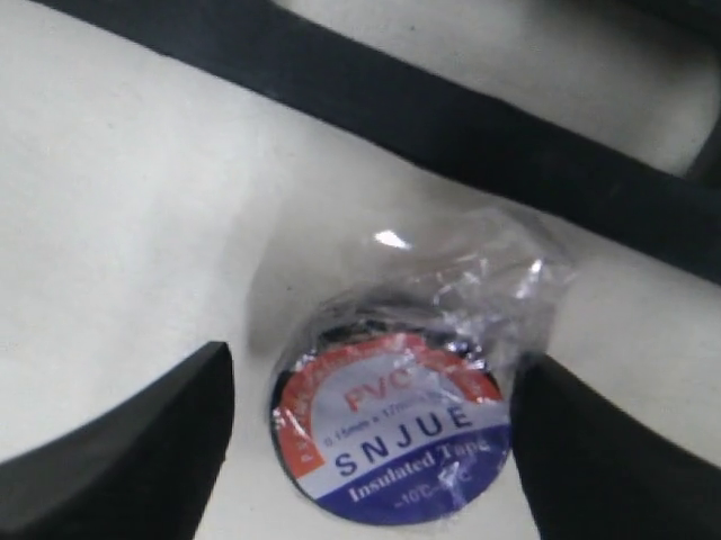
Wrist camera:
Q: How far is the tape roll near (394, 432) from where the picture was taken?
A: ~12 cm
Q: The spot at (114, 165) closer than 29 cm to the lens? Yes or no?
A: yes
Q: Is the table near (101, 225) nearer the camera than the spot at (522, 162), or is it the reverse?
A: the spot at (522, 162)
Q: How far from the camera would you say the spot at (202, 461) is?
A: ~12 cm
Q: Looking at this photo, what's the depth of the spot at (352, 320)?
A: ~12 cm
